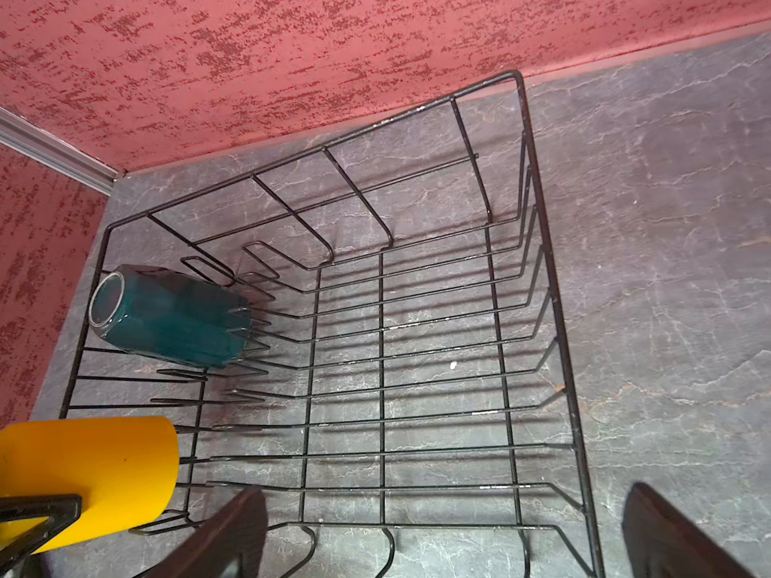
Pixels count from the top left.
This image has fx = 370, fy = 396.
(1) Say whether the arm needs to shift left or right to align with the yellow mug near [87, 473].
Solution: It's left for the yellow mug near [87, 473].
(2) The teal mug near [178, 321]: left or right of the hand?
Solution: Confirmed: left.
(3) Forward gap along the gripper's pointing direction between gripper tips and the teal mug near [178, 321]? Report lengths in inches.
Solution: About 8.9 in.
(4) Teleop check — nudging the hand 8 in forward, would it still be short of the yellow mug near [87, 473]?
Solution: No.
